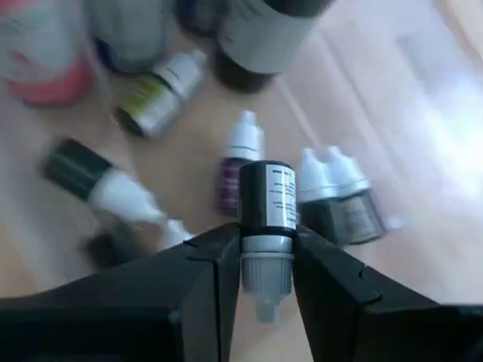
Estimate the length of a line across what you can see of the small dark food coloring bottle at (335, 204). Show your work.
True span ≈ 4.1 cm
Edges: (322, 163), (348, 243)
Apparent span = √((348 − 322)² + (243 − 163)²) = 84 px
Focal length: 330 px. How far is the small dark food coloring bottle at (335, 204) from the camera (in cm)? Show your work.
Depth = focal length × true span ÷ apparent span = 330 × 4.1 ÷ 84 = 16.1 cm
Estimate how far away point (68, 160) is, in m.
0.128
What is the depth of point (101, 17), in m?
0.112
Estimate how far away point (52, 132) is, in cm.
14.3
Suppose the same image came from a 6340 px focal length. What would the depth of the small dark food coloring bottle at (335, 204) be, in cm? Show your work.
Depth = focal length × true span ÷ apparent span = 6340 × 4.1 ÷ 84 = 309.5 cm
